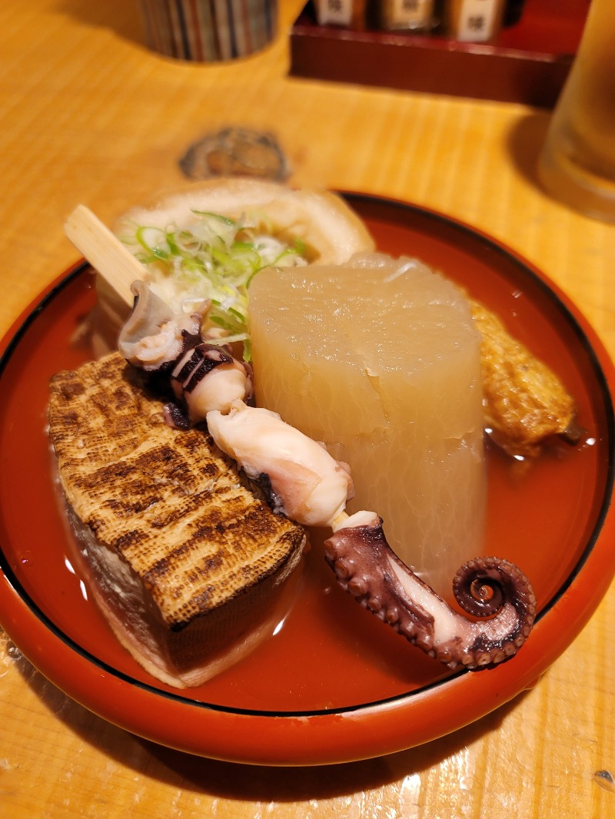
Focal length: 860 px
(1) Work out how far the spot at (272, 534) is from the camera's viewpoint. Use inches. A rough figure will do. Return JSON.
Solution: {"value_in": 8}
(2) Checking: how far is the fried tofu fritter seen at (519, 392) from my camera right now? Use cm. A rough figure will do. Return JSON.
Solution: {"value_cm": 26}
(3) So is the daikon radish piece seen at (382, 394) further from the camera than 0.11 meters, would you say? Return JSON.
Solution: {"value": true}
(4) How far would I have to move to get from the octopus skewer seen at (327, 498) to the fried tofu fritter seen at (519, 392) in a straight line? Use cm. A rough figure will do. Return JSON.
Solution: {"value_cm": 8}
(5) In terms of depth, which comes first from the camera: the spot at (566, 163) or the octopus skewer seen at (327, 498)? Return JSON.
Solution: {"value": "octopus skewer seen at (327, 498)"}
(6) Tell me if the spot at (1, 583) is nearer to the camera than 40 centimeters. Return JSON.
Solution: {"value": true}
